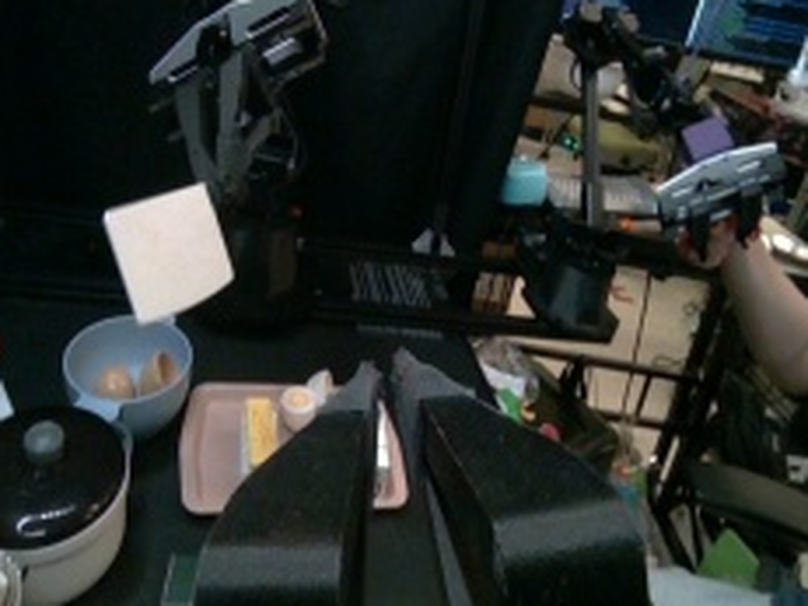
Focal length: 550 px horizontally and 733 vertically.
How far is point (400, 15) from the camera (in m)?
0.63
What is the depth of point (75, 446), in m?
0.37
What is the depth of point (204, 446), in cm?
46.9
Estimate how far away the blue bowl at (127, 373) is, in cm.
46.7
